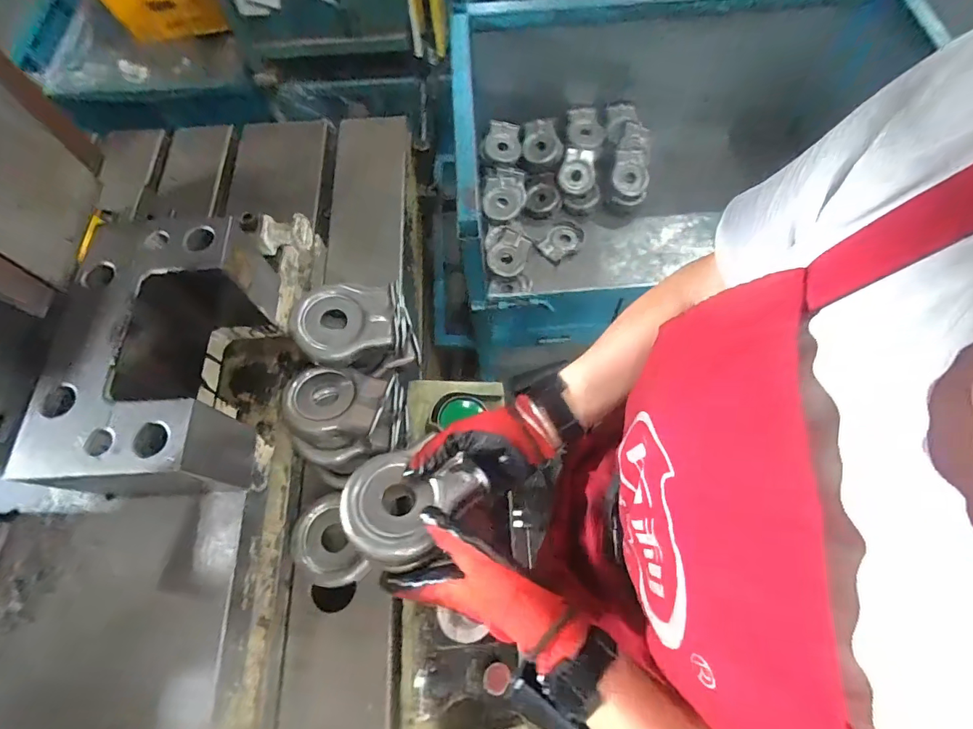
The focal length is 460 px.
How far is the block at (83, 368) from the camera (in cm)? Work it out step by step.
Opposite edges: (146, 220), (146, 494)
Real span: about 26.3 cm
Apparent span = 494 - 220 = 274 px
Distance from the camera = focal length * real span / apparent span = 460 * 26.3 / 274 = 44.2 cm
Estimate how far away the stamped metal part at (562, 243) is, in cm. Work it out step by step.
Opposite edges: (546, 258), (578, 226)
Real span: about 12.2 cm
Apparent span = sqrt((578 - 546)^2 + (258 - 226)^2) = 45 px
Distance from the camera = focal length * real span / apparent span = 460 * 12.2 / 45 = 124.7 cm
